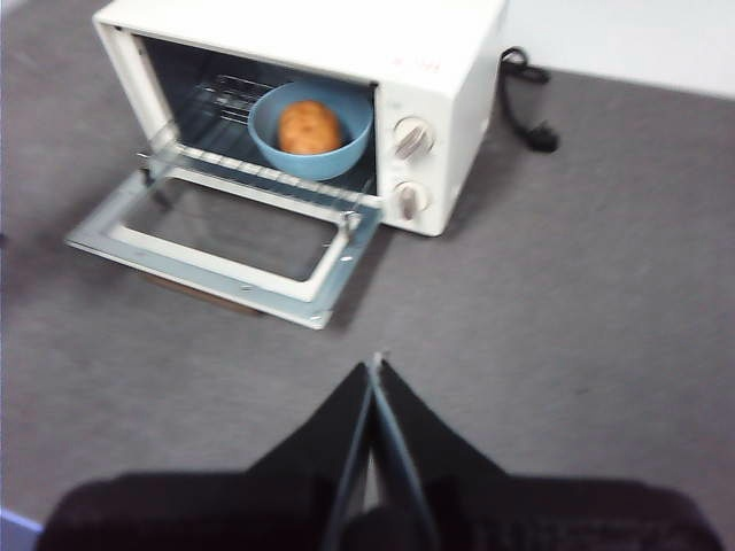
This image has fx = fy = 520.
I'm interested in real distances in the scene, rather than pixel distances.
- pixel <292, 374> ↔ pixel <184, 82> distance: 0.350 m
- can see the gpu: No
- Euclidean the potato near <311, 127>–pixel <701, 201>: 0.463 m
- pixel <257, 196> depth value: 0.587 m
